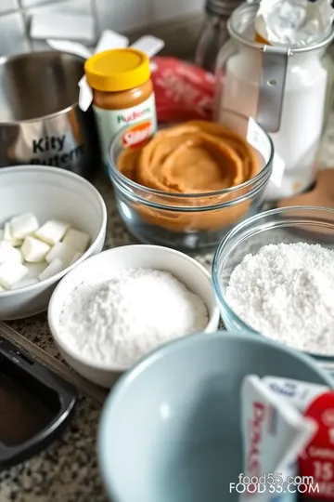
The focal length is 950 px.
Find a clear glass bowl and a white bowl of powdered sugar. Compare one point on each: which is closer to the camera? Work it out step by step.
Clear glass bowl: pixel (191, 208), depth ≈ 93.3 cm
White bowl of powdered sugar: pixel (128, 308), depth ≈ 83.9 cm
Depths: 83.9 < 93.3
Closer: white bowl of powdered sugar
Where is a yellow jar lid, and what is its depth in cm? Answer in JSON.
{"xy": [117, 70], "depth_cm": 98.2}
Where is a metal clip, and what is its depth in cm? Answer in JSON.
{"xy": [272, 87], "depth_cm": 95.4}
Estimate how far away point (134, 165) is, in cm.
99.6
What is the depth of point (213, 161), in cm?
99.0
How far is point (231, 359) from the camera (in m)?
0.790
